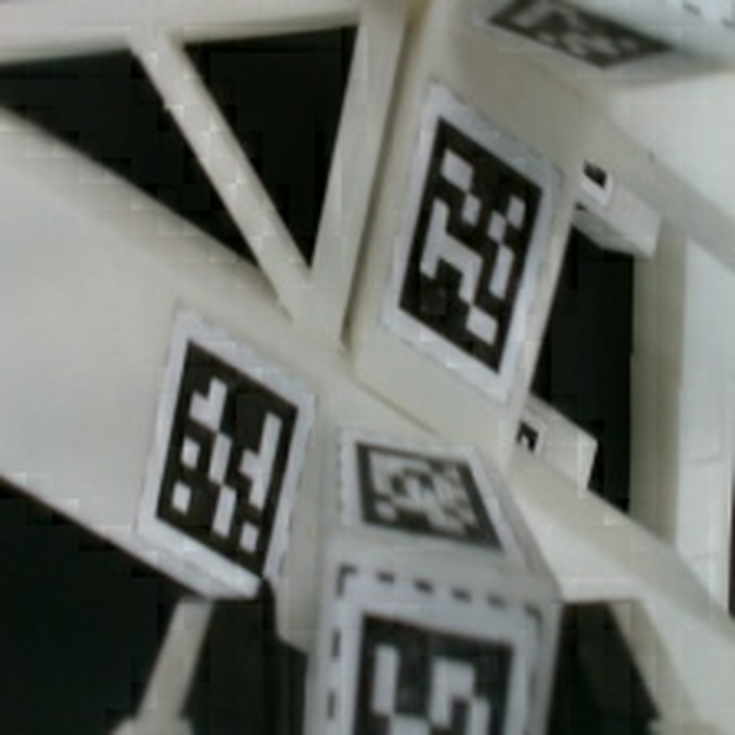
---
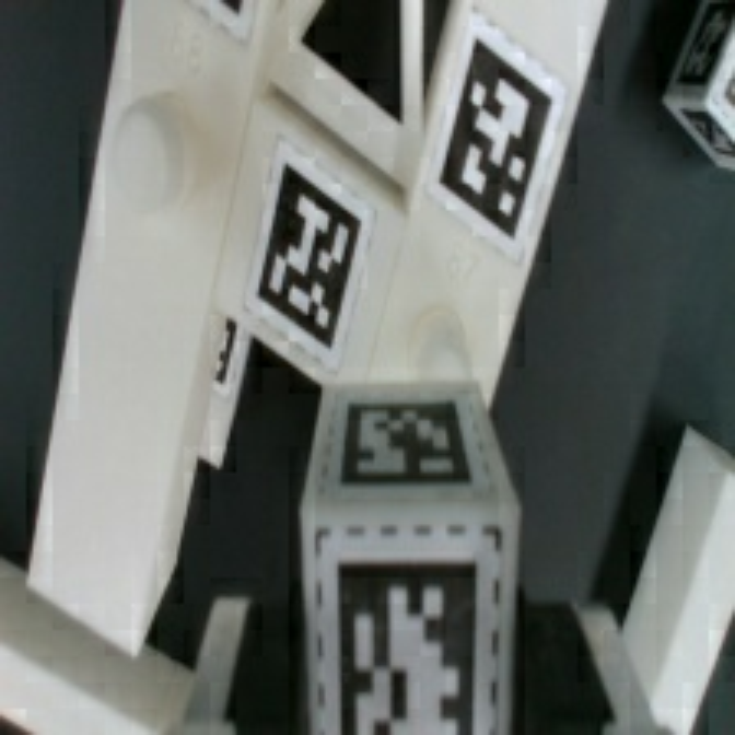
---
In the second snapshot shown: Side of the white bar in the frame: right.
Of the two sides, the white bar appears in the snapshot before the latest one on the left.
